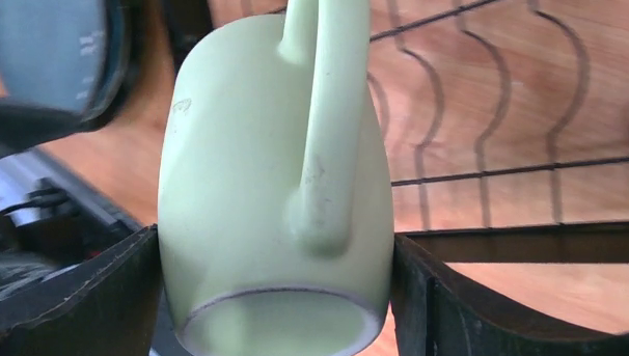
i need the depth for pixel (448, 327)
3.5in
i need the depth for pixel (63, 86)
16.5in
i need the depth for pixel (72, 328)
3.2in
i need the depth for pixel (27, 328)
2.7in
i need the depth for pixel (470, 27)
10.4in
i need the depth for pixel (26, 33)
17.3in
